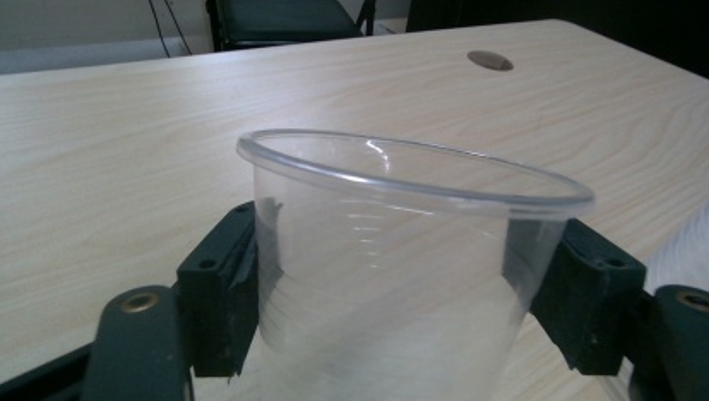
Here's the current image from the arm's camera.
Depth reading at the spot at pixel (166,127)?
23.5 centimeters from the camera.
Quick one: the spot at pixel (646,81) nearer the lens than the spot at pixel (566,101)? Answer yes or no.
No
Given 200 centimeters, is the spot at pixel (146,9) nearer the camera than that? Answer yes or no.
Yes
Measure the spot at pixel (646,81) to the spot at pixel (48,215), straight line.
I'd say 54.0 centimeters.
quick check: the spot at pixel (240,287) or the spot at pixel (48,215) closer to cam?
The spot at pixel (240,287) is nearer the lens.
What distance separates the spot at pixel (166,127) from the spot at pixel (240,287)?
Roughly 20.1 centimeters in a straight line.
